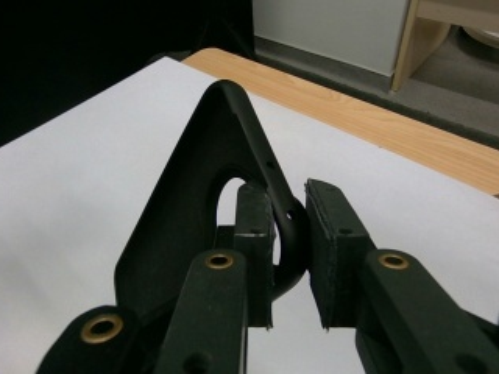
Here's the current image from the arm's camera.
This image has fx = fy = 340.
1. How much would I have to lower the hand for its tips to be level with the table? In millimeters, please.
188mm
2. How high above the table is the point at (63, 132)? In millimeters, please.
0mm
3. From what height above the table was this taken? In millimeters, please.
277mm
